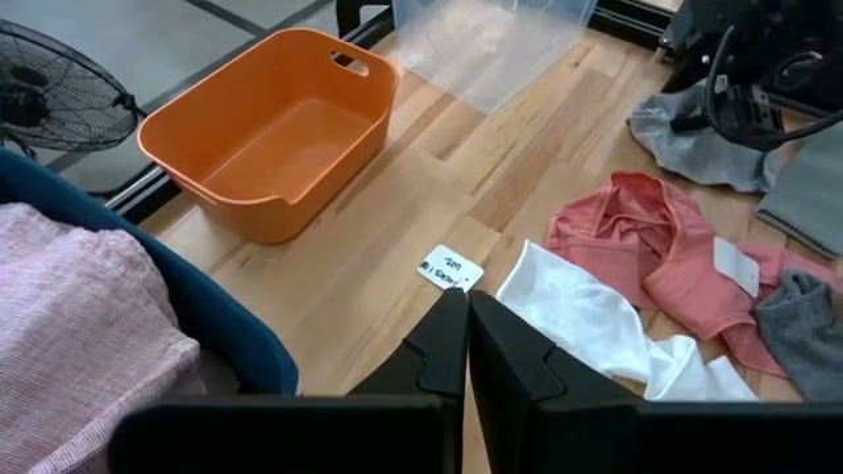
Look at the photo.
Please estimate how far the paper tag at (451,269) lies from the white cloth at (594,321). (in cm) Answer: 12.3 cm.
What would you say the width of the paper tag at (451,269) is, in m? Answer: 0.049 m.
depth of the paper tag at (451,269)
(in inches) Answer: 14.7 in.
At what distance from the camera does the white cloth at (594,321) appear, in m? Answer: 0.333 m.
